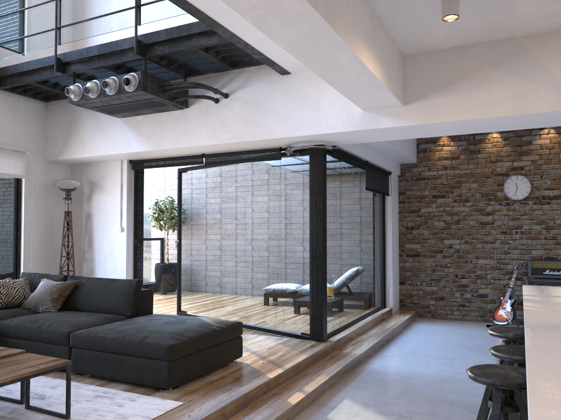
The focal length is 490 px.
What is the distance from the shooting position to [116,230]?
20.2 ft

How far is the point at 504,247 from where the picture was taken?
7075mm

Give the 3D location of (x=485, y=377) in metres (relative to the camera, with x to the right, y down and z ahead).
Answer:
(0.99, 0.77, 2.35)

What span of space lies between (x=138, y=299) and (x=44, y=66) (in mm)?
2737

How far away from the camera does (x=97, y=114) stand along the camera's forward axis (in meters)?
5.81

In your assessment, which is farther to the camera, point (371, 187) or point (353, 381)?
point (371, 187)

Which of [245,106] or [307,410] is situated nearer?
[307,410]

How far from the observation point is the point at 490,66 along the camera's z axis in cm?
390

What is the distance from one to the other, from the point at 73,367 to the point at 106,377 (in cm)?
34

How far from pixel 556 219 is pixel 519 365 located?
476 centimetres

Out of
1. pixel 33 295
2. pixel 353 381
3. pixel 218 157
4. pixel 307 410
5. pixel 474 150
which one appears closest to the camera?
pixel 307 410

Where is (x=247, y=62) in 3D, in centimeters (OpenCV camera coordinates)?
(-33, -155, 485)

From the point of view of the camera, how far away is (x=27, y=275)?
5218 mm

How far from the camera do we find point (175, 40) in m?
4.46

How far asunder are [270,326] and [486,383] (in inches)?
135

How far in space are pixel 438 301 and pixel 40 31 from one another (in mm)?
6391

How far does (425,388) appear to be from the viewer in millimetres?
4134

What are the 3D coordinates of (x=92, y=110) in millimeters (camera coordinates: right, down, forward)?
(-2049, -1170, 5290)

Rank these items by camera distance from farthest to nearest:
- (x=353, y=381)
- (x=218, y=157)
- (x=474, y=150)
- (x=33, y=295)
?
(x=474, y=150) → (x=218, y=157) → (x=33, y=295) → (x=353, y=381)

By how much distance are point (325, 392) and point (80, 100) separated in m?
3.68

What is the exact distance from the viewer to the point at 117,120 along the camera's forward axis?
5665 millimetres

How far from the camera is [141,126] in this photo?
18.1 feet
